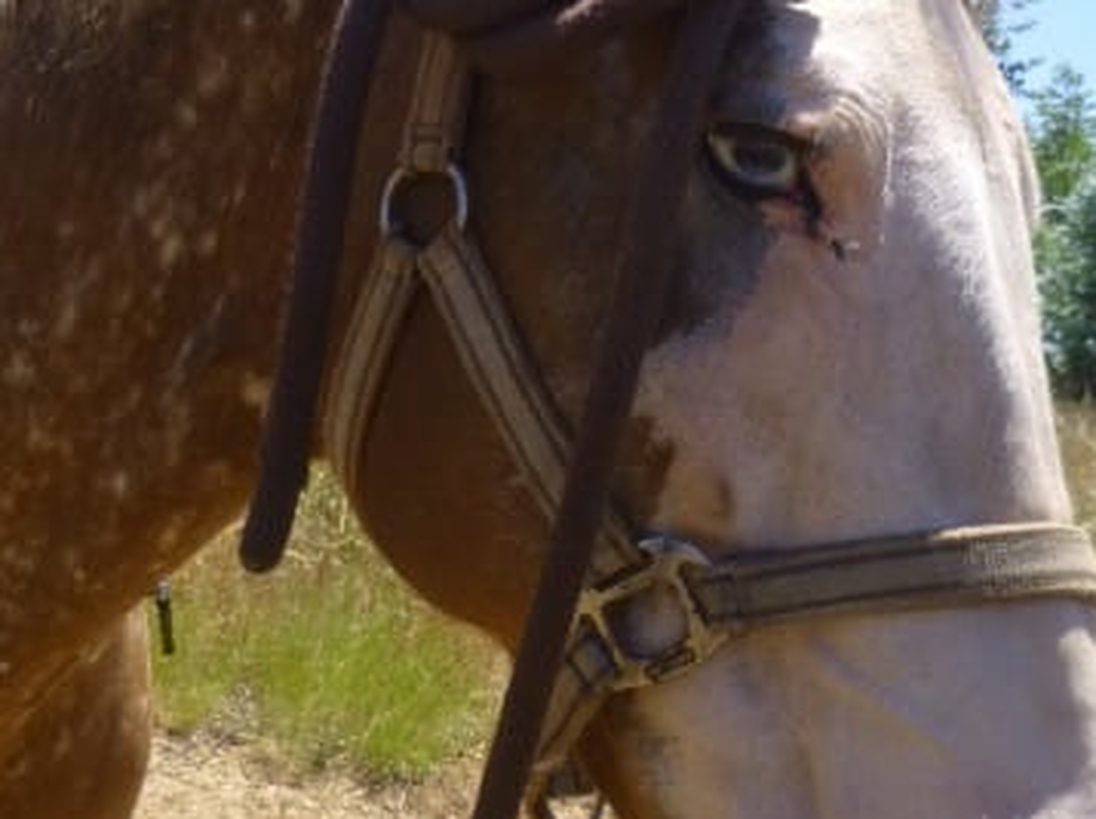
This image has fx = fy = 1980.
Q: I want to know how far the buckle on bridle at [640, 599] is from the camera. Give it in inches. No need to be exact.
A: 26
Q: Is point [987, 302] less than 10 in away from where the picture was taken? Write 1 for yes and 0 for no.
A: 0
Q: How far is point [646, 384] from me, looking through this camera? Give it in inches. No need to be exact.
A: 25
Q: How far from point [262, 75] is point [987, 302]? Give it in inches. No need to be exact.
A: 11
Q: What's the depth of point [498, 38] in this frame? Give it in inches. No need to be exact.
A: 25
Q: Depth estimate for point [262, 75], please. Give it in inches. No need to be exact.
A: 28
